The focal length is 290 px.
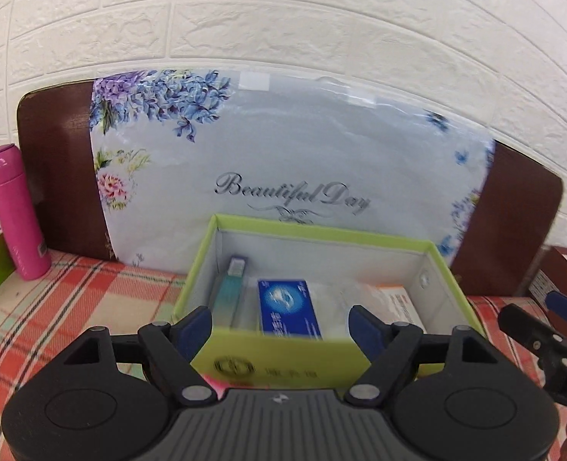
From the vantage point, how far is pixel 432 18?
0.219m

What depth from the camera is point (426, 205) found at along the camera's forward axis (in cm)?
31.5

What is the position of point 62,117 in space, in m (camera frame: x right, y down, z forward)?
(-0.276, -0.145, 0.256)

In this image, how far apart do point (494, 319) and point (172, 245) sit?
0.487 metres

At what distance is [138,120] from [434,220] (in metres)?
0.368

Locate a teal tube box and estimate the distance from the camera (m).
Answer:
[229, 292], 0.304 m

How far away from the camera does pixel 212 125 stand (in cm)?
26.9

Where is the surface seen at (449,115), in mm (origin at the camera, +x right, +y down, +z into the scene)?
(193, -136, 272)

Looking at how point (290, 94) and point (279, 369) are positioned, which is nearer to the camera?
point (279, 369)

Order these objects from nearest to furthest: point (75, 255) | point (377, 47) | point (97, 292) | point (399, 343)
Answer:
point (399, 343) → point (377, 47) → point (97, 292) → point (75, 255)

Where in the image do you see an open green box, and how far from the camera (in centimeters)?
(314, 351), 20.4 centimeters

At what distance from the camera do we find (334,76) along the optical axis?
0.265 metres

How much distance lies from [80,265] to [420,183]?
1.545ft

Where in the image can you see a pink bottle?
[16, 210]

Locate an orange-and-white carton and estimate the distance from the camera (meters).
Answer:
(400,301), 0.328 meters

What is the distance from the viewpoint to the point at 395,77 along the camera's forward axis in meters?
0.262

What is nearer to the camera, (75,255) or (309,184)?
(309,184)

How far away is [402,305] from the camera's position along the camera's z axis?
1.056 ft

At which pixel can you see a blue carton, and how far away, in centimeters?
(288, 307), 29.7 centimeters

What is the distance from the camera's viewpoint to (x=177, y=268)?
0.367m

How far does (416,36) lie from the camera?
0.235 metres

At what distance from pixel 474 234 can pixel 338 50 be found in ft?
0.980
